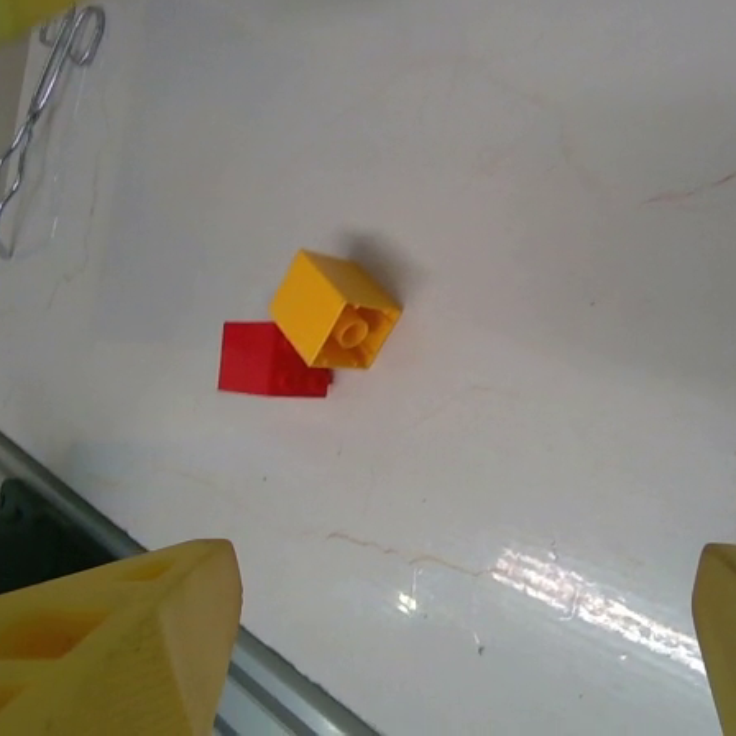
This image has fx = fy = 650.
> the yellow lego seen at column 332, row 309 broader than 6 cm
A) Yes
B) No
B
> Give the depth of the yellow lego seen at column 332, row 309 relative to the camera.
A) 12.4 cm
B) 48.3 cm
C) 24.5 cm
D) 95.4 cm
C
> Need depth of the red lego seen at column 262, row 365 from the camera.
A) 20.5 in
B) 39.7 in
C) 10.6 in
C
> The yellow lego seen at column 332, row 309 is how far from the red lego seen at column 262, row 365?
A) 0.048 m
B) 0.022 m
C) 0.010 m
A
